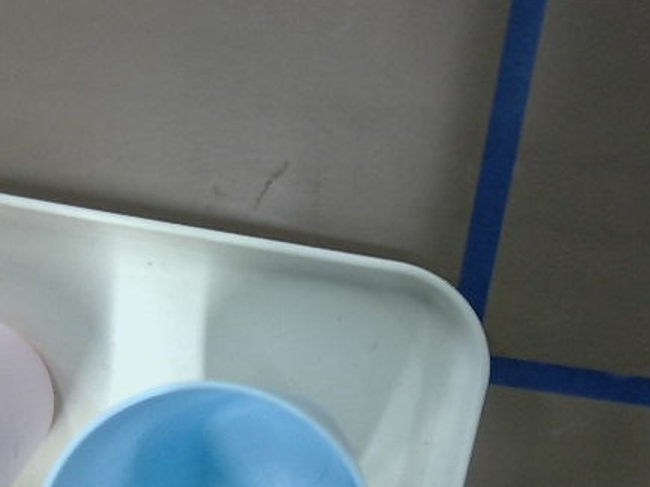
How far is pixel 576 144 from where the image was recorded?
0.21m

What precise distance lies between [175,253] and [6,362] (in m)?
0.06

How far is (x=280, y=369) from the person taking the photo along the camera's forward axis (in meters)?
0.23

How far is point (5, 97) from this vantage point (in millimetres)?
226

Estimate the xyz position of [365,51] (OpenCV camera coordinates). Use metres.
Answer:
(0.012, -0.058, 0.215)

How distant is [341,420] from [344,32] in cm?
12.6

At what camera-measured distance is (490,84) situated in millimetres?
214

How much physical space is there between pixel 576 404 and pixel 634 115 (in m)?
0.09

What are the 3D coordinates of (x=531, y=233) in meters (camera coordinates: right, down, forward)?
(0.066, -0.003, 0.220)

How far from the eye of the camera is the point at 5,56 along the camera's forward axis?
0.736ft

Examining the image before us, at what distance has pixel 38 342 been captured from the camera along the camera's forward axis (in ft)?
0.78

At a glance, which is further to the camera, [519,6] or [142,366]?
[142,366]

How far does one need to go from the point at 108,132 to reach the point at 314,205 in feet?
0.23

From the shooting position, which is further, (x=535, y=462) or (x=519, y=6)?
(x=535, y=462)

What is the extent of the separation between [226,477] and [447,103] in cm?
13.6

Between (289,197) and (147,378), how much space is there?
80 millimetres

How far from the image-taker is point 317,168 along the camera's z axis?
0.729ft

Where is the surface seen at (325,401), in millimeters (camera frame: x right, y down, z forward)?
(0, 54, 232)

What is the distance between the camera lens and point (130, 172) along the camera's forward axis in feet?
0.74

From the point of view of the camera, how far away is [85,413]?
240mm
